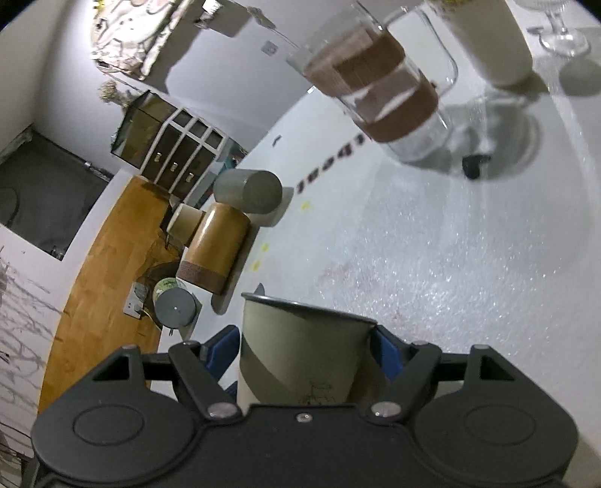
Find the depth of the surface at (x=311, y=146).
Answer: Somewhere near 37.3 centimeters.
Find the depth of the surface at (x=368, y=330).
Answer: Somewhere near 12.0 centimeters.
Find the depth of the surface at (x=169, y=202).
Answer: Somewhere near 135.6 centimeters.
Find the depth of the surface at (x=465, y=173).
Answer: Somewhere near 16.2 centimeters.
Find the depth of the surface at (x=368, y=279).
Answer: Somewhere near 19.3 centimeters.
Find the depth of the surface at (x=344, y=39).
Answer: Somewhere near 13.5 centimeters.
